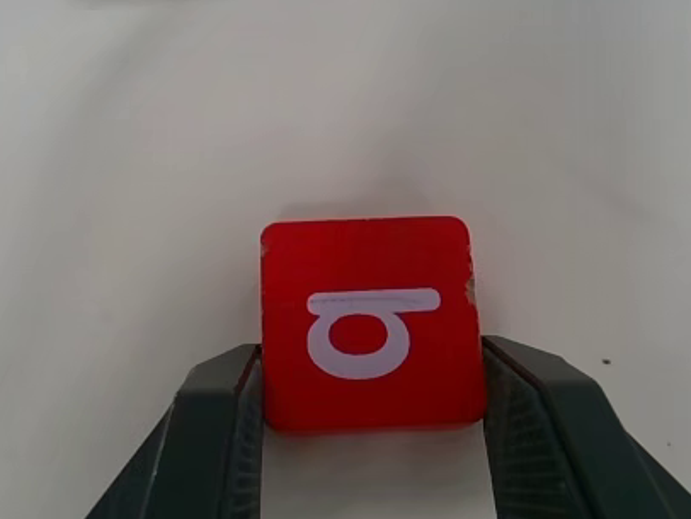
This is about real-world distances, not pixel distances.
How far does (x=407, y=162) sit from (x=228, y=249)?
34 mm

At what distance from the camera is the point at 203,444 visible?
6.8 centimetres

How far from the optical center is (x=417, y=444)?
0.338 ft

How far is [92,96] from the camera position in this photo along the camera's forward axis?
122mm

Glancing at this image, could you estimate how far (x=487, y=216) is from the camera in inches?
4.55

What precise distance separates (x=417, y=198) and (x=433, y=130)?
0.014 meters

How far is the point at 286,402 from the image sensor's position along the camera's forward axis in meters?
0.093

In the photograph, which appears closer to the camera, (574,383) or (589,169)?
(574,383)

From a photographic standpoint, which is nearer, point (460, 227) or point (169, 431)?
point (169, 431)

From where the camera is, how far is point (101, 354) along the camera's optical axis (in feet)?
0.348

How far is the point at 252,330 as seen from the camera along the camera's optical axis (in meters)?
0.110

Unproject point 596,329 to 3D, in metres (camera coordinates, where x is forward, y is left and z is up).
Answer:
(0.109, -0.041, -0.011)

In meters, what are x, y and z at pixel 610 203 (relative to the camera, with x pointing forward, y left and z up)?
(0.117, -0.046, 0.010)

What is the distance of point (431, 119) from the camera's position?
122 millimetres

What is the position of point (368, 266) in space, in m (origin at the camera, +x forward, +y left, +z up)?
(0.098, -0.003, -0.001)

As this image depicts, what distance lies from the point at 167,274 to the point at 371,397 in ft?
0.136

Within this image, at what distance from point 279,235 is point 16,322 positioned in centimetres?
4.6

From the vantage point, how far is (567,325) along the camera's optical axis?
0.359 ft

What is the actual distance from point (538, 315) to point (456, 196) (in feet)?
0.080

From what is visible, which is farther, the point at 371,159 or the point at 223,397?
the point at 371,159

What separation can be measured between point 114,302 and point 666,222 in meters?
0.094
